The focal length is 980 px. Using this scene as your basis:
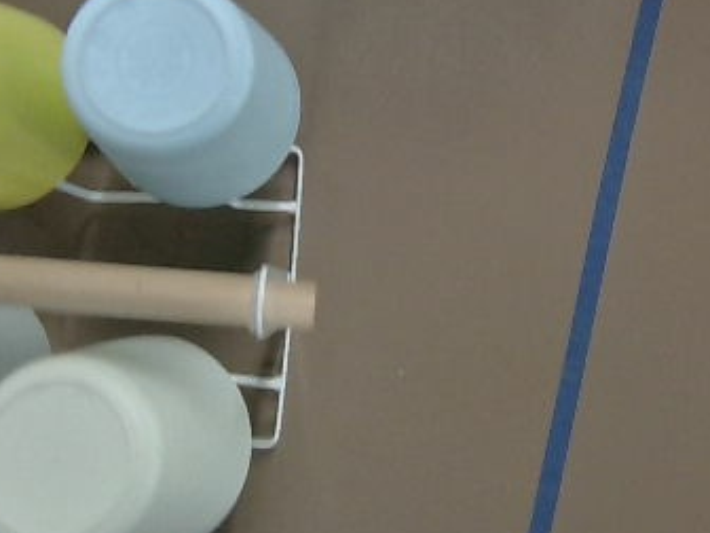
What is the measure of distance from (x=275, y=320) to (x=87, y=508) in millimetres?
72

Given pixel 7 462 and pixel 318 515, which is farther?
pixel 318 515

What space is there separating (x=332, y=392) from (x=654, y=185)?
0.174 metres

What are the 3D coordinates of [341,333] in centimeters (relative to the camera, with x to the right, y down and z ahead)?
(-0.6, 2.9, 44.1)

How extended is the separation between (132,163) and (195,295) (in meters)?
0.073

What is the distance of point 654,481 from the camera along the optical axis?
0.445m

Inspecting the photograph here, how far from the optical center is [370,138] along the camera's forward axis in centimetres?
44.2

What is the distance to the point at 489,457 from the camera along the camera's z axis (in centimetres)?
44.3

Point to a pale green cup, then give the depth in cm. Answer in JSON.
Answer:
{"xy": [108, 472], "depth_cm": 27.5}

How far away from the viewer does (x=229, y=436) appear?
1.104ft

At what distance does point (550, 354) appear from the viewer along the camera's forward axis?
17.49 inches

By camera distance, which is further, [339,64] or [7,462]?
[339,64]

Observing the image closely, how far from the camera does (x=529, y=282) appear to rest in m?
0.444

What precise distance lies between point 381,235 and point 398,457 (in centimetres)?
9.8

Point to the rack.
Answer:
(292,282)

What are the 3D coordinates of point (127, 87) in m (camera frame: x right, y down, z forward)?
(-0.070, -0.055, 0.299)

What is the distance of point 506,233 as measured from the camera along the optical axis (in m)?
0.444

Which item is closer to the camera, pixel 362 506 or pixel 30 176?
pixel 30 176

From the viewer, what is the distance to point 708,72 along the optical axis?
0.447 m
